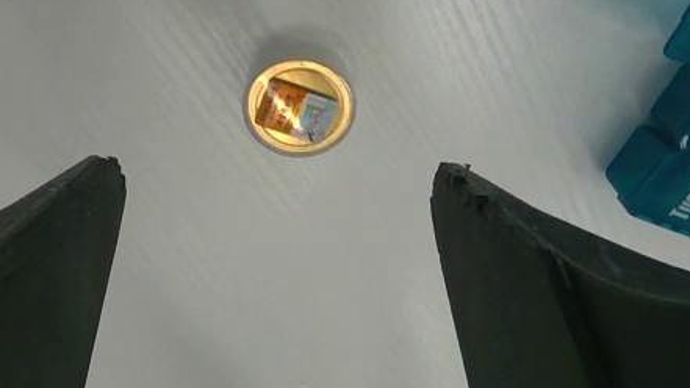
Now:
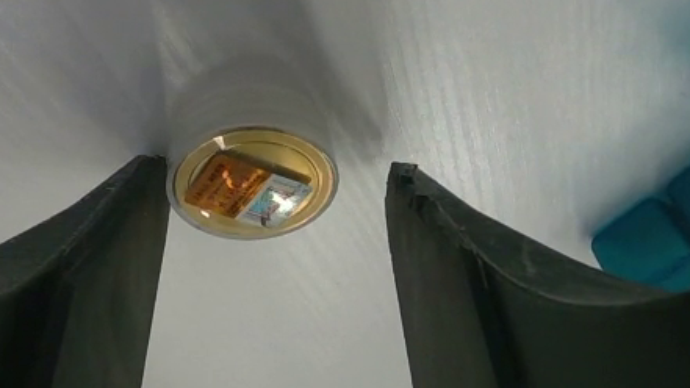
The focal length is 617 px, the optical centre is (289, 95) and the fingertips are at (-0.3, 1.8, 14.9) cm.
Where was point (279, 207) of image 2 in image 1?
[318, 122]
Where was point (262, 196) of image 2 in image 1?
[304, 113]
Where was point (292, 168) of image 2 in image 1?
[323, 88]
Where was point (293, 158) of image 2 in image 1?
[323, 81]
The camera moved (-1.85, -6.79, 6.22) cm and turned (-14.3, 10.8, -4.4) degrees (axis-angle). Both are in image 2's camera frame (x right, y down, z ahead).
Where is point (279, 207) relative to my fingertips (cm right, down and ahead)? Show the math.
In image 1: (318, 122)
Lens distortion: small
Without the rotation = (318, 122) rotated by (14.3, -10.8, 4.4) degrees = (204, -37)
Shift in y = -37 − 207 = -244 px
Pixels from centre = -37 − 95 = -132 px
Depth = (focal length × move down − pixels from centre × move ahead) / shift = (617 × (-6.79) − (-132) × 6.22) / (-244) = (-4189.43 − (-821.04)) / (-244) = -3368.39 / (-244) = 13.8 cm
Right of the camera = (x − centre x) × depth / focal length = (279 − 289) × 13.8 / 617 = -0.2 cm
Down from the camera = (y − centre y) × depth / focal length = (207 − 95) × 13.8 / 617 = 2.5 cm
From the fingertips = (right, down, depth) − fingertips = (-0.2, 2.5, 13.8) − (-0.3, 1.8, 14.9) = (0.1, 0.7, -1.1) cm
Between the fingers? yes
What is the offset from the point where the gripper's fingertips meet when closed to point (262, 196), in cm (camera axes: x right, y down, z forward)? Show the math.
In image 1: (304, 113)
Lens distortion: small
Without the rotation = (304, 113) rotated by (14.3, -10.8, 4.4) degrees = (190, -48)
Shift in y = -48 − 196 = -244 px
Pixels from centre = -48 − 95 = -143 px
Depth = (focal length × move down − pixels from centre × move ahead) / shift = (617 × (-6.79) − (-143) × 6.22) / (-244) = (-4189.43 − (-889.46)) / (-244) = -3299.97 / (-244) = 13.5 cm
Right of the camera = (x − centre x) × depth / focal length = (262 − 289) × 13.5 / 617 = -0.6 cm
Down from the camera = (y − centre y) × depth / focal length = (196 − 95) × 13.5 / 617 = 2.2 cm
From the fingertips = (right, down, depth) − fingertips = (-0.6, 2.2, 13.5) − (-0.3, 1.8, 14.9) = (-0.3, 0.4, -1.4) cm
Between the fingers? yes
